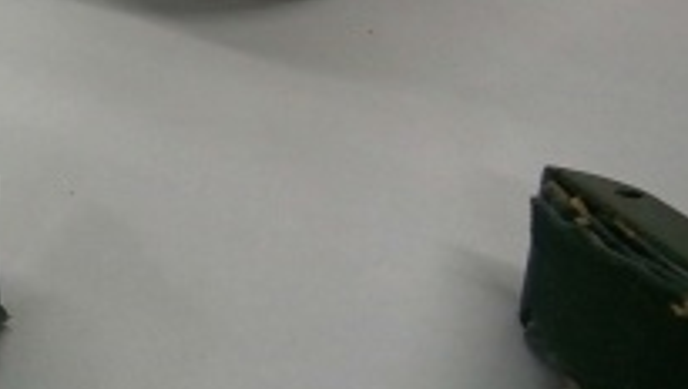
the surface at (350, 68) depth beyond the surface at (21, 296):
33 millimetres
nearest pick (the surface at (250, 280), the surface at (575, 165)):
the surface at (250, 280)
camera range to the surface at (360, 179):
120 millimetres
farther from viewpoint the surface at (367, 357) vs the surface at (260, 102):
the surface at (260, 102)
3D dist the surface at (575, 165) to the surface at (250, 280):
58 millimetres
